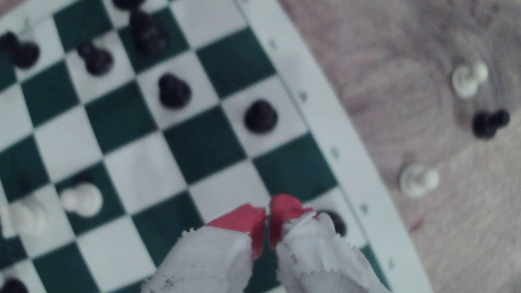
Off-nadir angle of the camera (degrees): 10 degrees
